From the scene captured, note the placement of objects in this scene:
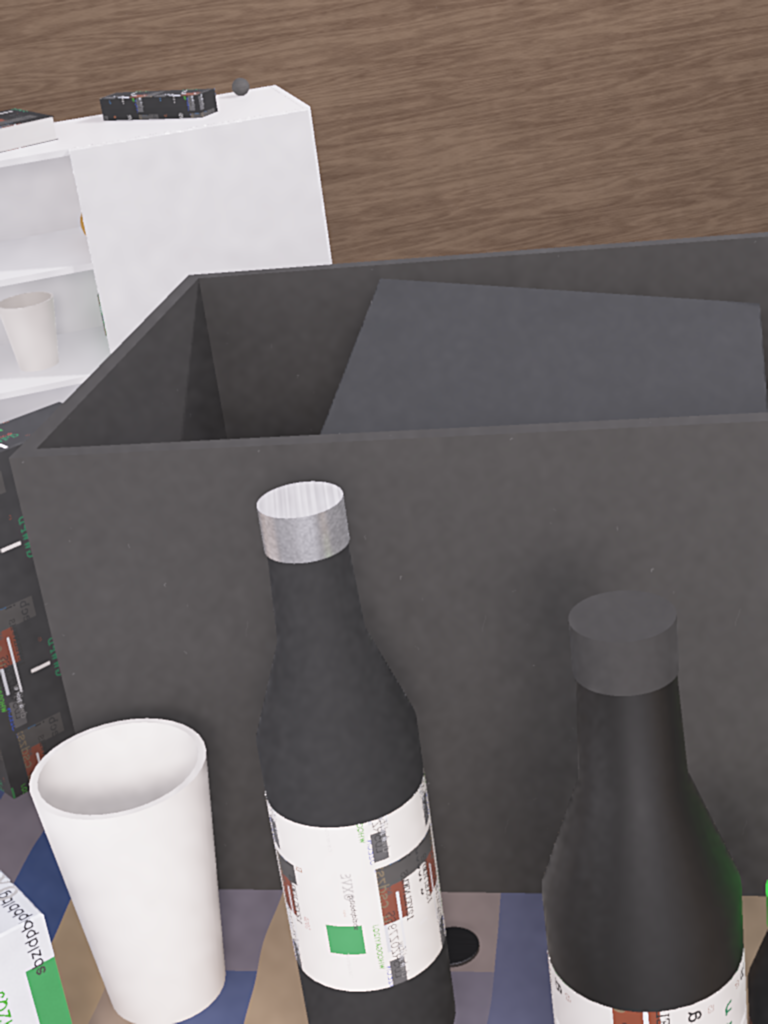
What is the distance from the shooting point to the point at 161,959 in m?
0.624

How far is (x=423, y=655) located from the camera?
2.120 ft

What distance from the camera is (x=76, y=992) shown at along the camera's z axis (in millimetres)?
667

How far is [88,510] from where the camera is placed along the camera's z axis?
2.113 ft

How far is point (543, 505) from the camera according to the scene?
0.607 meters

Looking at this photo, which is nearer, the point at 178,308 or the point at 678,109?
the point at 178,308

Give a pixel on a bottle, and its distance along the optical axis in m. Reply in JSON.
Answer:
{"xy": [638, 841], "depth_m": 0.443}

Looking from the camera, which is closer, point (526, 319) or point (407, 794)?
point (407, 794)

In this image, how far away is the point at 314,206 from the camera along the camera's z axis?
2.420 m

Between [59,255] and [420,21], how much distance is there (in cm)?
182.9

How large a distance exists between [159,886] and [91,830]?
0.039 metres

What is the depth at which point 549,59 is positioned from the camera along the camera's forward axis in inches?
160.54

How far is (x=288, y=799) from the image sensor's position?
55.9cm

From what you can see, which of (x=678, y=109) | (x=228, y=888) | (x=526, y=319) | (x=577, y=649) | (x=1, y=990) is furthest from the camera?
(x=678, y=109)

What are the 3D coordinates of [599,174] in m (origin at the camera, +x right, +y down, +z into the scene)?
(0.587, -0.919, 4.233)

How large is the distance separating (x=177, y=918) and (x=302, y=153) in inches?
74.96

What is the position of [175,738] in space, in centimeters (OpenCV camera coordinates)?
(-8.6, 9.4, 64.2)

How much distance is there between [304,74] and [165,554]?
3.468 metres
